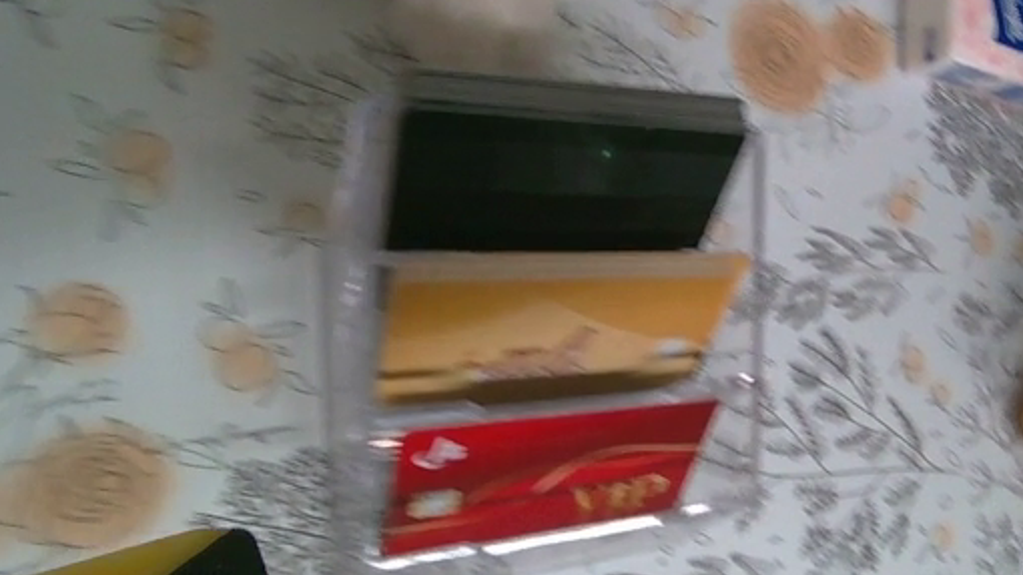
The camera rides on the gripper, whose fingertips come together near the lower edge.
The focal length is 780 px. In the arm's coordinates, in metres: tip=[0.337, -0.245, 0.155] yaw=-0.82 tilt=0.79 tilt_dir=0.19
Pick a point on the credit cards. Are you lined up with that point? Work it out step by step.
Credit cards: at (532, 475)
Where the gripper would land if it went straight down: (434, 497)
Gap right in the picture ≈ 0.025 m
Gap up in the picture ≈ 0.004 m
Picture right, in the arm's axes = (cos(yaw), sin(yaw)) = (cos(-0.82), sin(-0.82)) = (0.682, -0.731)
Picture up, in the arm's axes = (-sin(yaw), cos(yaw)) = (0.731, 0.682)
Move = gap right · picture right + gap up · picture up = 0.025 · (0.682, -0.731) + 0.004 · (0.731, 0.682) = (0.020, -0.016) m
Target = tip + move = (0.337, -0.245) + (0.020, -0.016) = (0.357, -0.261) m
Distance to move = √(0.020² + (-0.016)²) = 0.026 m
Lined up (within 0.02 m)? 0.026 ≥ 0.02, so no
